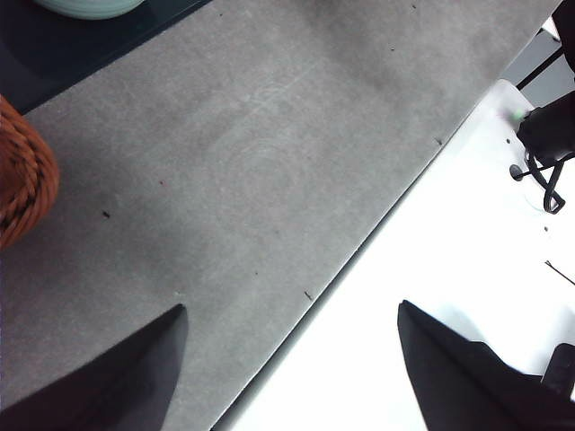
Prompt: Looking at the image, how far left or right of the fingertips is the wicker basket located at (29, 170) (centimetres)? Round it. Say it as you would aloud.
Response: Fourteen centimetres to the left

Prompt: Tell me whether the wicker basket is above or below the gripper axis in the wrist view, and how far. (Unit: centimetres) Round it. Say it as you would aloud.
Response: Two centimetres up

